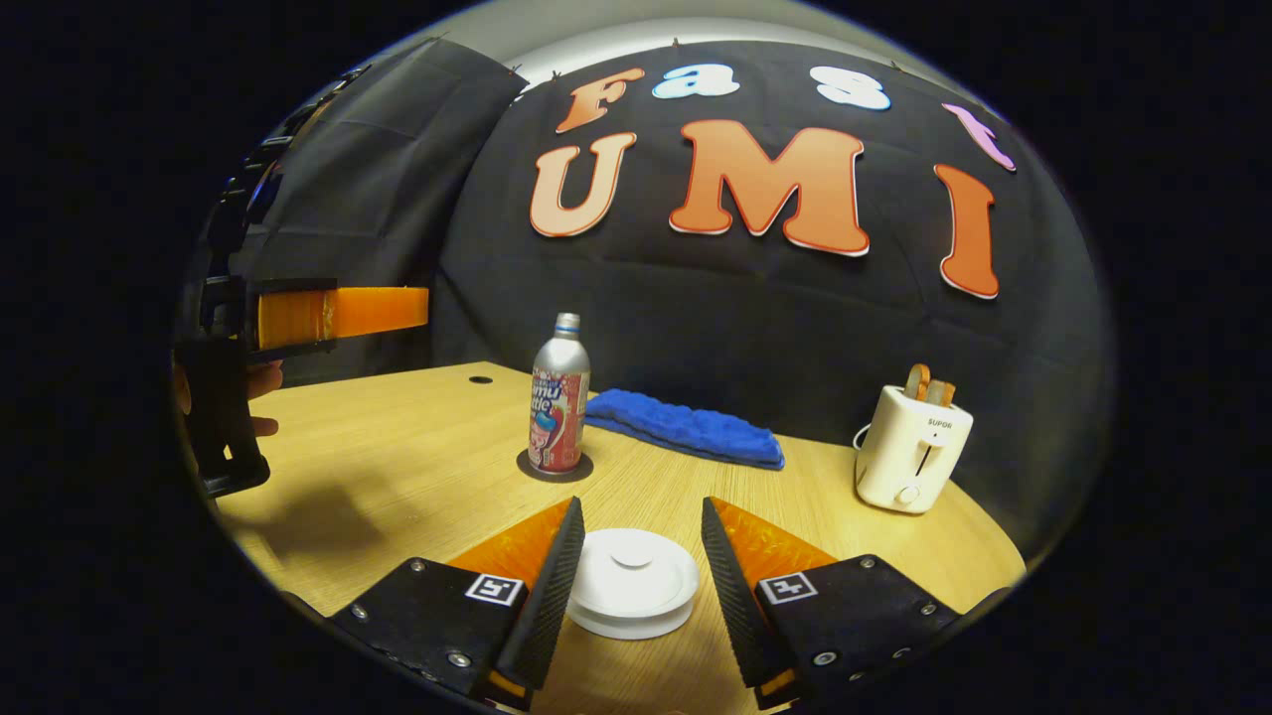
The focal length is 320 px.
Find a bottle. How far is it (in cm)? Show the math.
Location: (557, 403)
Edges: (532, 389), (587, 394)
Span in the image = sqrt((587 - 532)^2 + (394 - 389)^2) = 55 px
Actual span ≈ 6.1 cm
Distance from the camera = focal length * actual span / span in the image = 320 * 6.1 / 55 = 35.5 cm
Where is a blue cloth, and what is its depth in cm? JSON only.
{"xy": [687, 428], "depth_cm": 50.9}
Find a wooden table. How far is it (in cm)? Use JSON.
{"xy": [398, 467], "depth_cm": 27.4}
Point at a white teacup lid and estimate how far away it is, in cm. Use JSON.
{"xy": [632, 581], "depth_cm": 13.2}
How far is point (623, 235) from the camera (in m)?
0.623
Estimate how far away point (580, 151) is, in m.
0.646
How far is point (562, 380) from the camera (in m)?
0.324
